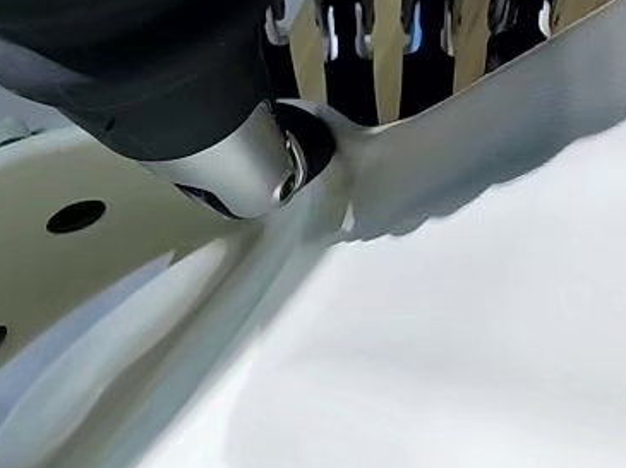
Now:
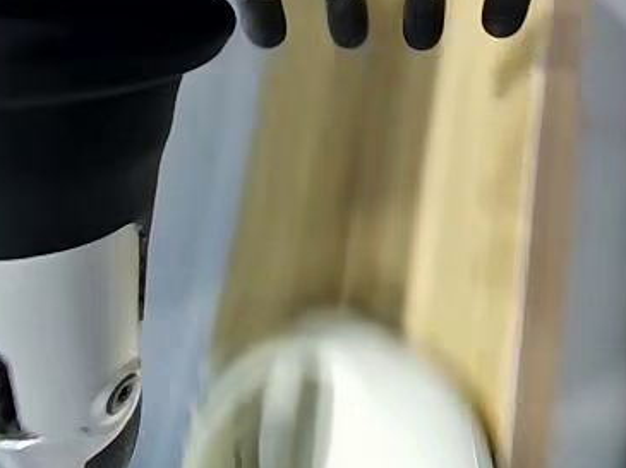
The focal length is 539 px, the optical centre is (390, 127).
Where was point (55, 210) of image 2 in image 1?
on the gripper
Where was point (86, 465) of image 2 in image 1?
on the gripper
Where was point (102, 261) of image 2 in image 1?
on the gripper
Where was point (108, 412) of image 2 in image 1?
on the gripper
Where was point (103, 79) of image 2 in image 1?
on the gripper
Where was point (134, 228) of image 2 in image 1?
on the gripper
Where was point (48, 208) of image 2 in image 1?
on the gripper
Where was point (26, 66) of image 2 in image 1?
on the gripper
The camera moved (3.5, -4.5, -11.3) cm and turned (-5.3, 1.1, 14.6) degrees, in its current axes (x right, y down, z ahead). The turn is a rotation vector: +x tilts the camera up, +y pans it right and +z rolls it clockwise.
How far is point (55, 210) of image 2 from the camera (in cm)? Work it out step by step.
Same point in image 1: it moves with the camera, so can't triangulate
Estimated depth: about 6.3 cm
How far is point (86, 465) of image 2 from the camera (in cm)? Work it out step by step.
Same point in image 1: it moves with the camera, so can't triangulate
Estimated depth: about 7.9 cm
